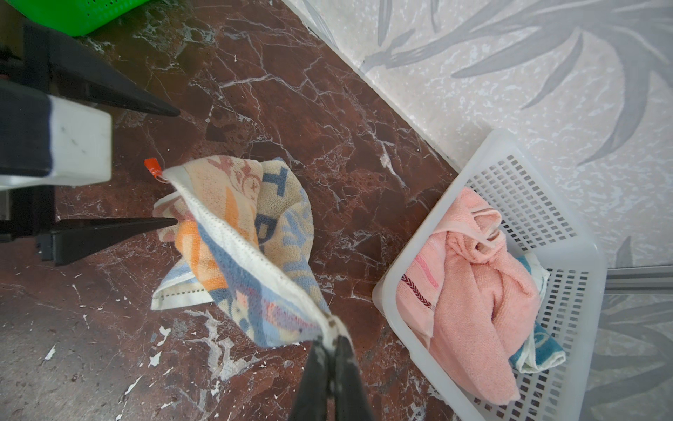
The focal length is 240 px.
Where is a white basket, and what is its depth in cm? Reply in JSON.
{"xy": [543, 227], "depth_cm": 40.3}
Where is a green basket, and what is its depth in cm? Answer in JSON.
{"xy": [71, 16], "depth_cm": 26.5}
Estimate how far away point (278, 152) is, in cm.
34.5
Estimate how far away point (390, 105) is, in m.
0.449
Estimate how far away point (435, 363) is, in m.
0.226
